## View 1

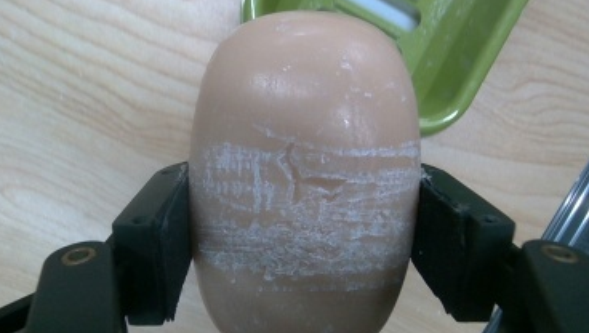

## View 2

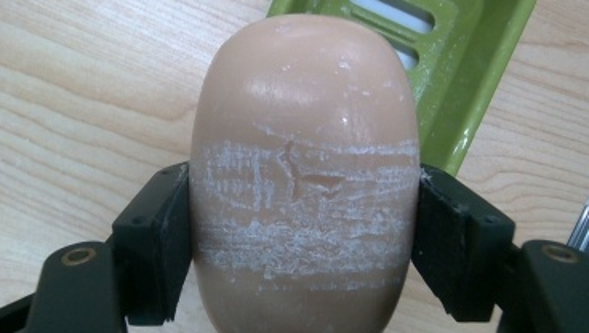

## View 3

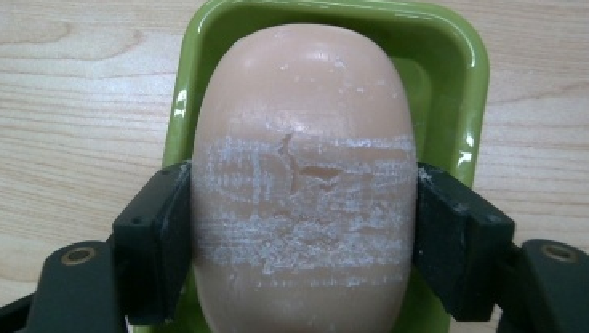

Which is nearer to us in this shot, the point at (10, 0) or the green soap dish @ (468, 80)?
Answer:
The green soap dish @ (468, 80)
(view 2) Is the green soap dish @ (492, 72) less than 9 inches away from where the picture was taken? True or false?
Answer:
True
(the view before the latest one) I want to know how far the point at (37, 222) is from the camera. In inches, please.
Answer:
6.5 inches
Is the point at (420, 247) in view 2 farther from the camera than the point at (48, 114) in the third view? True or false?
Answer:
False
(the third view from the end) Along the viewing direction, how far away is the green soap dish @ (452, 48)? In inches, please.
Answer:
5.8 inches
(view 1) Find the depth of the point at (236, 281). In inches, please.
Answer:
2.8 inches
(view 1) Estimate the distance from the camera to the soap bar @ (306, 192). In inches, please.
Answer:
2.6 inches
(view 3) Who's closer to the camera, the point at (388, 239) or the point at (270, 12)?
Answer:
The point at (388, 239)
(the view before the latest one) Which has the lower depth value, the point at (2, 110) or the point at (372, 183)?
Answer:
The point at (372, 183)
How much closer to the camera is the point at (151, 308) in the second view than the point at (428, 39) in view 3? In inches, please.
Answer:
1.6 inches
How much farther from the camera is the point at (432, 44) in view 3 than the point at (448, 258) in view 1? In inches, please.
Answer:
1.2 inches
